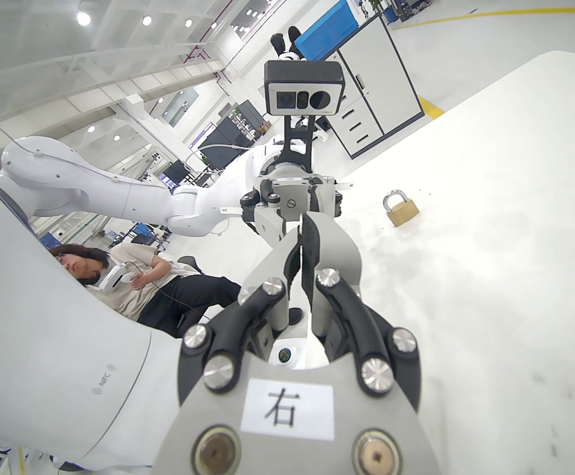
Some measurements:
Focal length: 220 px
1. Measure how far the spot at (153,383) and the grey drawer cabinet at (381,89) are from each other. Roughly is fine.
2241 millimeters
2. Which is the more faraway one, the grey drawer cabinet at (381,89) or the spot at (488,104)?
the grey drawer cabinet at (381,89)
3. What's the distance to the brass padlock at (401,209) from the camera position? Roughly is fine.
341 millimeters
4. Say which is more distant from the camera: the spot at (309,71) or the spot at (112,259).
the spot at (112,259)
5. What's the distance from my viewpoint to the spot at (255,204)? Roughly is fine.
213 millimeters
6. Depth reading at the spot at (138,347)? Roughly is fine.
324 millimeters
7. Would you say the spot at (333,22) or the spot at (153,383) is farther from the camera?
the spot at (333,22)
